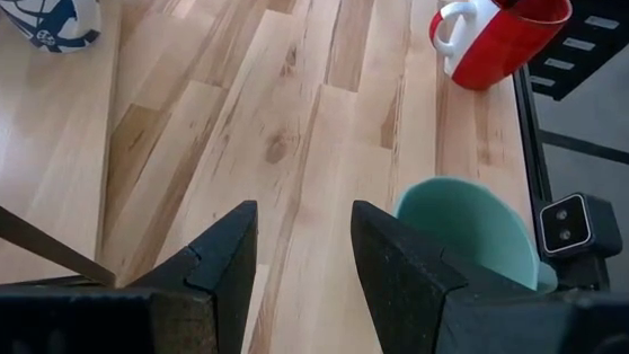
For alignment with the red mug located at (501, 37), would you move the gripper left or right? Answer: Right.
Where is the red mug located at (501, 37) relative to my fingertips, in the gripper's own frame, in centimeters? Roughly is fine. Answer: Right by 21 centimeters, then up by 4 centimeters, then forward by 28 centimeters.
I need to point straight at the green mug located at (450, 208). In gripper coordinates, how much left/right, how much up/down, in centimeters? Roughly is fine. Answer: Right by 11 centimeters, then down by 7 centimeters.
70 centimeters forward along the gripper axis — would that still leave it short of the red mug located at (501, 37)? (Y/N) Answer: N.
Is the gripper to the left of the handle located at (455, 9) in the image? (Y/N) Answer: Y.
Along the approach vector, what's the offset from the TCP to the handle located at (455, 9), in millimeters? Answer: 293 millimeters.
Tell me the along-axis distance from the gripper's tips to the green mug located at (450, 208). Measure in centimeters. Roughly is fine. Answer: 13 centimeters.
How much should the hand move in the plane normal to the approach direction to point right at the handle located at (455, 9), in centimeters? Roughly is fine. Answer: Right by 17 centimeters, then up by 7 centimeters.
